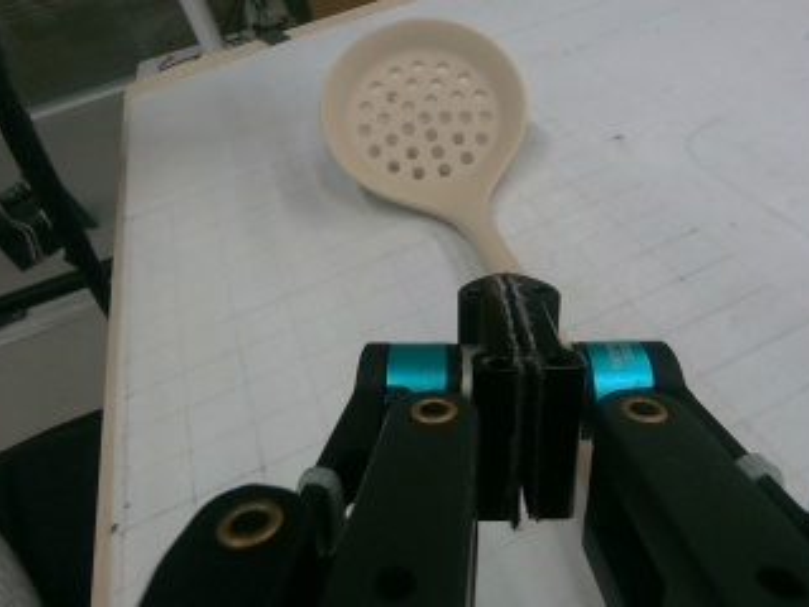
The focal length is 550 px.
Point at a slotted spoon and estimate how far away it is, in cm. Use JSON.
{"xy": [423, 97], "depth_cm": 26.9}
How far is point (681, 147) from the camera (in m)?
0.261
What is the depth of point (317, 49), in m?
0.440
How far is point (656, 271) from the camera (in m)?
0.206
